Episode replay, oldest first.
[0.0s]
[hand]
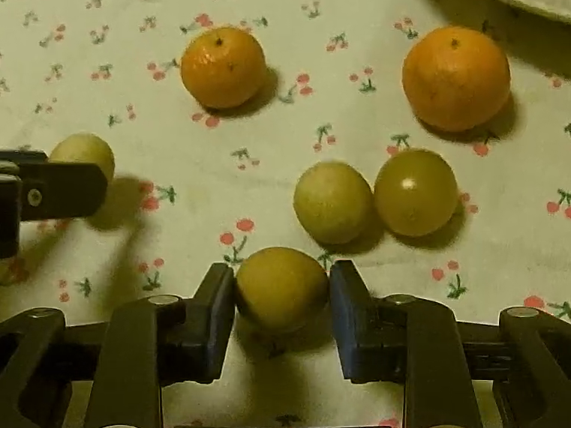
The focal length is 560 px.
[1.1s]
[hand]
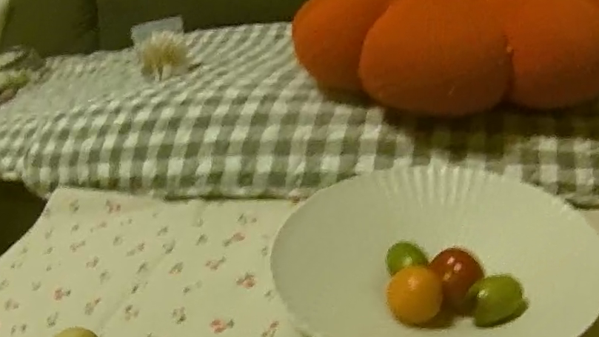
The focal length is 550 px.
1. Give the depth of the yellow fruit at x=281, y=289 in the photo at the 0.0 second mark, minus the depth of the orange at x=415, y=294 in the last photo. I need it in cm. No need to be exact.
-18 centimetres.
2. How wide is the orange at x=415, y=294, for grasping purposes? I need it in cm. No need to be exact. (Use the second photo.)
3 centimetres.
